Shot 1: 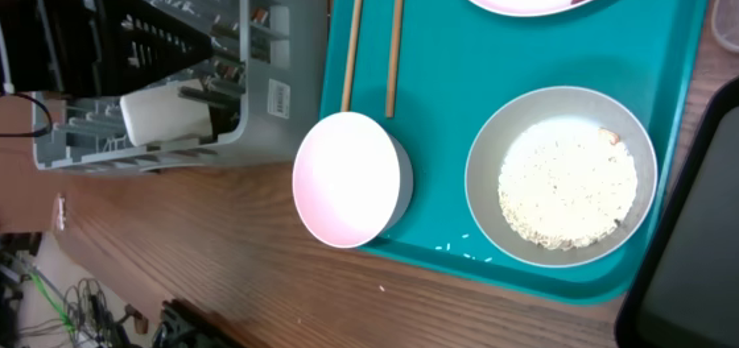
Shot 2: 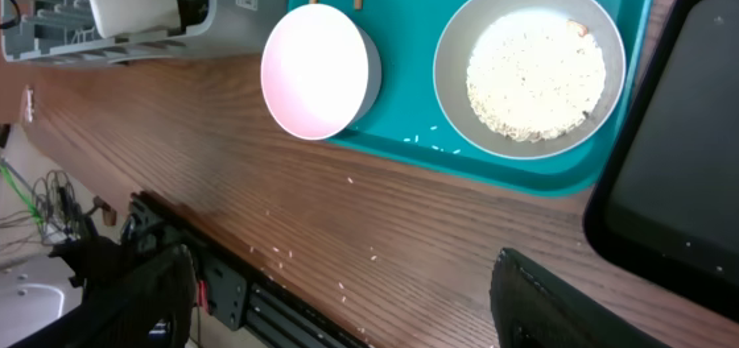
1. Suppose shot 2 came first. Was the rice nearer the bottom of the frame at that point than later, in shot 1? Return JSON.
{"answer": "no"}
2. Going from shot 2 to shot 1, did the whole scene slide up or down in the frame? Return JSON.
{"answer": "down"}
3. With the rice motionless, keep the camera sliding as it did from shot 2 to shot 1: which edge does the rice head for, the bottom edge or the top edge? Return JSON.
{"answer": "the bottom edge"}
